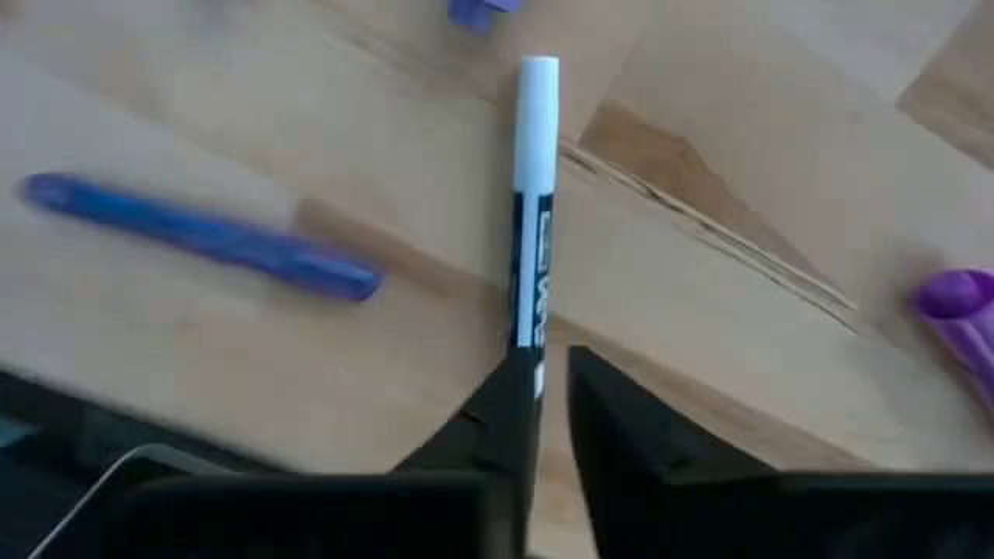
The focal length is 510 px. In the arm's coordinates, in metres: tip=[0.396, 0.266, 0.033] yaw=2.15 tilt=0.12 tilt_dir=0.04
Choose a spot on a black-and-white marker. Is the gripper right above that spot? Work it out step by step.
Black-and-white marker: at (536, 202)
Spot straight below the gripper: (550, 304)
Gap right in the picture: about -0.004 m
Gap up in the picture: about 0.028 m
Picture right, in the arm's axes = (cos(yaw), sin(yaw)) = (cos(2.15), sin(2.15)) = (-0.547, 0.837)
Picture up, in the arm's axes = (-sin(yaw), cos(yaw)) = (-0.837, -0.547)
Move = gap right * picture right + gap up * picture up = -0.004 * (-0.547, 0.837) + 0.028 * (-0.837, -0.547) = (-0.021, -0.019) m
New position = tip + move = (0.396, 0.266) + (-0.021, -0.019) = (0.375, 0.247) m
Distance to move = sqrt((-0.021)^2 + (-0.019)^2) = 0.028 m
Lined up (within 0.02 m)? 0.028 >= 0.02, so no
